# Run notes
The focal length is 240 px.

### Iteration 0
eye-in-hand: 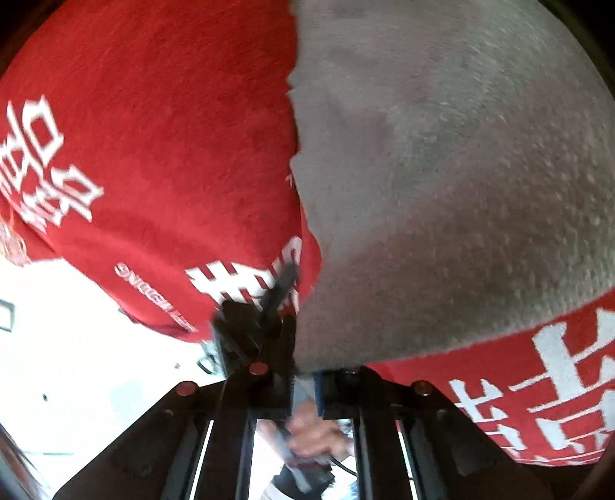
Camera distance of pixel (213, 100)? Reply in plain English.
7.5 inches from the camera.
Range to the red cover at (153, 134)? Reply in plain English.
Maybe 7.6 inches.

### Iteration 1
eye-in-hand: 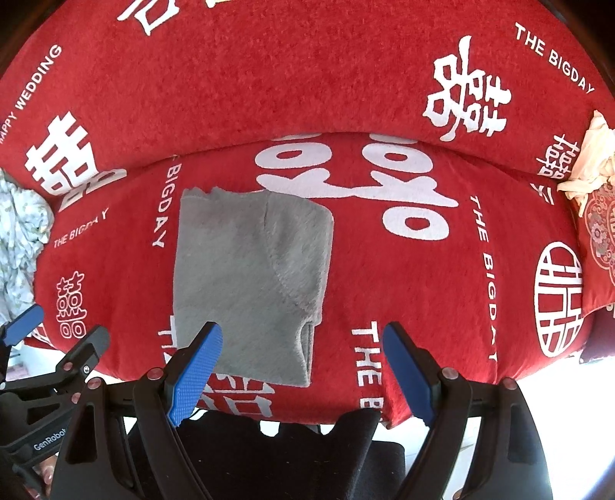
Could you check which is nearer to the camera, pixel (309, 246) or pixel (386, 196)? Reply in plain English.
Pretty sure it's pixel (309, 246).
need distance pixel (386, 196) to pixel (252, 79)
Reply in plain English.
~11.9 inches
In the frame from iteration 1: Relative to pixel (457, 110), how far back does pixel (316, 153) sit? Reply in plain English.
Pixel (316, 153) is farther by 5.6 inches.
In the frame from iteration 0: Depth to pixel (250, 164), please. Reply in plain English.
Depth: 11.2 inches.
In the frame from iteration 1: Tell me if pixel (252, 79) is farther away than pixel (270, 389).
no
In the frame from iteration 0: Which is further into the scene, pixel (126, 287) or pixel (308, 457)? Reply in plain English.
Pixel (126, 287), by depth.
